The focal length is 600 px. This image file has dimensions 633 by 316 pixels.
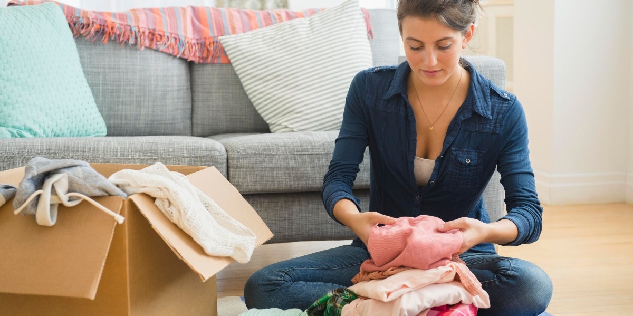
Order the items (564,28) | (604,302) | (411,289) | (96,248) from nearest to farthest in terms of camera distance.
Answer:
(96,248)
(411,289)
(604,302)
(564,28)

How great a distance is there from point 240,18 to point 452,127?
4.07 feet

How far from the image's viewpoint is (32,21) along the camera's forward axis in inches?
75.0

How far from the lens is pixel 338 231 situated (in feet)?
5.68

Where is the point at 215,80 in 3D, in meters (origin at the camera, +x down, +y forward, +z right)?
(-0.29, 2.20, -0.37)

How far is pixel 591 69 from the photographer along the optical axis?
279 cm

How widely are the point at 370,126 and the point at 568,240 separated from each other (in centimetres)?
119

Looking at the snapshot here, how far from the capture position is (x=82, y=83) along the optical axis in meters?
1.97

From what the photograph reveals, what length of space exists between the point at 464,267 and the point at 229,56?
1374mm

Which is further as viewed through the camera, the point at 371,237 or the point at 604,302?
the point at 604,302

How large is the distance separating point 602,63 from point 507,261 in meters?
1.94

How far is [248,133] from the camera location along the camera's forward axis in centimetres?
219

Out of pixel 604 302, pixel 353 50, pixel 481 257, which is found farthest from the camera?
pixel 353 50

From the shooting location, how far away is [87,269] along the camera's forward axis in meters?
0.83

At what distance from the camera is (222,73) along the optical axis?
220 centimetres

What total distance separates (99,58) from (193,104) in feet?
1.18

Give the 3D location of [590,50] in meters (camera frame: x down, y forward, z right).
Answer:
(-0.50, 2.78, 1.27)

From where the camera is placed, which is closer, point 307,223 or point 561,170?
point 307,223

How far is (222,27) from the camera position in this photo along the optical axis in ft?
7.34

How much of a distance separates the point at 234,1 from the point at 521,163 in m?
2.48

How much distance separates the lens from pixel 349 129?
137cm

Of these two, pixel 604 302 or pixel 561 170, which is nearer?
pixel 604 302

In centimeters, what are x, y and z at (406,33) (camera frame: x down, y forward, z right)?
(-26, 123, 18)
